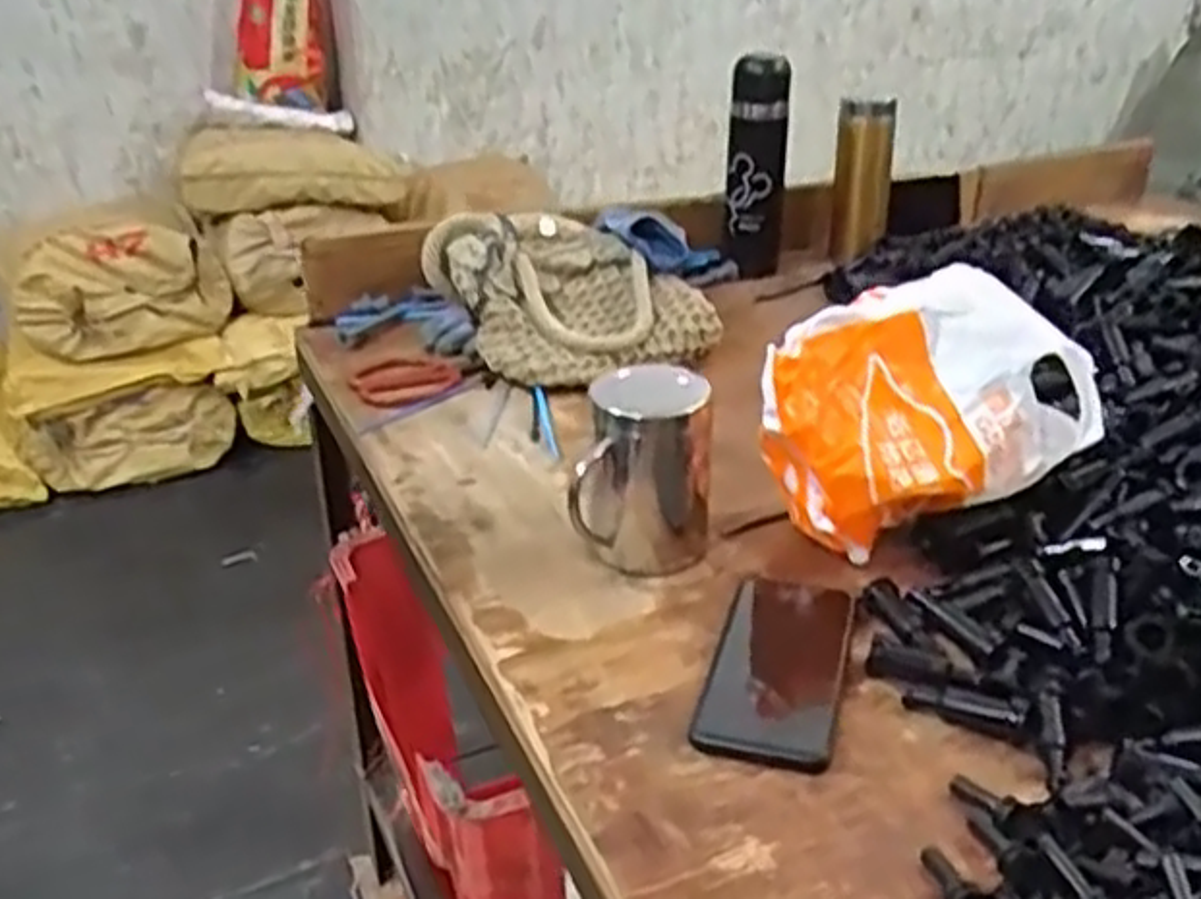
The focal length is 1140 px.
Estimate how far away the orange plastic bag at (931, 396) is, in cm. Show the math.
Edges: (777, 485), (1083, 346)
Real size ≈ 21.8 cm
Apparent size = sqrt((1083 - 777)^2 + (485 - 346)^2) = 336 px
Depth = focal length * real size / apparent size = 1140 * 21.8 / 336 = 74.0 cm
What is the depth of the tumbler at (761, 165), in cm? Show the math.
Edges: (763, 53), (748, 278)
Real size ≈ 24.6 cm
Apparent size = sqrt((763 - 748)^2 + (278 - 53)^2) = 225 px
Depth = focal length * real size / apparent size = 1140 * 24.6 / 225 = 124.6 cm
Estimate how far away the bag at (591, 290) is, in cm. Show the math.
Edges: (436, 292), (702, 292)
Real size ≈ 24.8 cm
Apparent size = 702 - 436 = 266 px
Depth = focal length * real size / apparent size = 1140 * 24.8 / 266 = 106.3 cm
